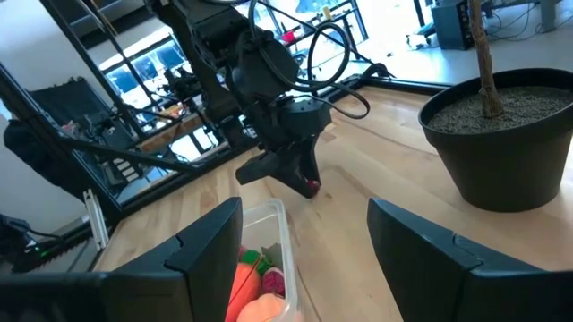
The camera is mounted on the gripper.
(1) What's the forward offset of the potted plant at (x=498, y=133) from the fingertips along the tool axis, in mm?
Solution: Around 114 millimeters
(2) How far away is the stem at (x=492, y=106) from the hand's fingertips, in mm?
Solution: Around 234 millimeters
(3) sideways move needed to align with the potted plant at (x=498, y=133), in mm?
Solution: 148 millimeters to the right
